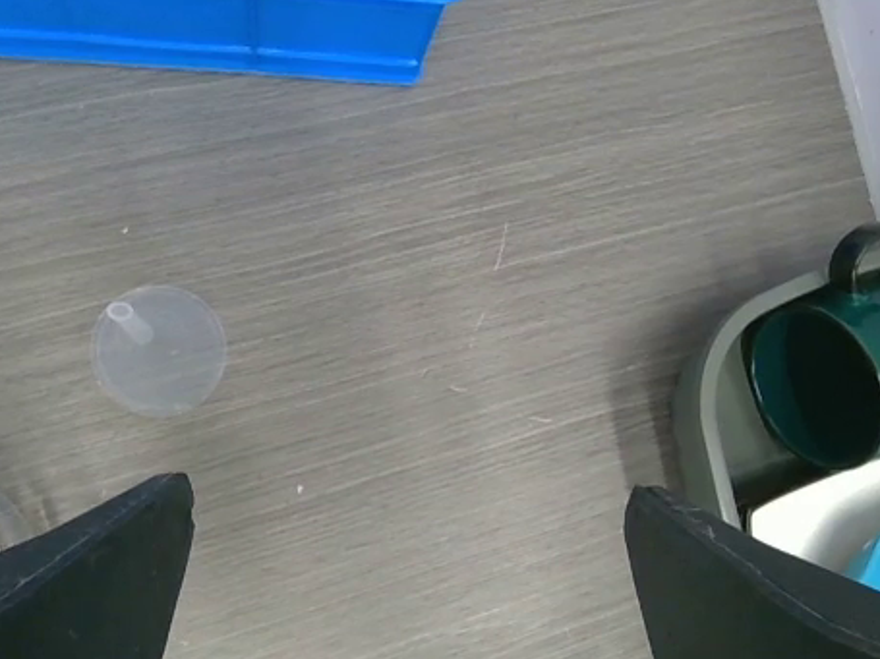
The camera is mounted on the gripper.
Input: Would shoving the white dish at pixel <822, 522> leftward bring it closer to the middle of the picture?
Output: yes
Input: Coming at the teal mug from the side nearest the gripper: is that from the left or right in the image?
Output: left
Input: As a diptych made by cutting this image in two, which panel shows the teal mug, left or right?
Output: right
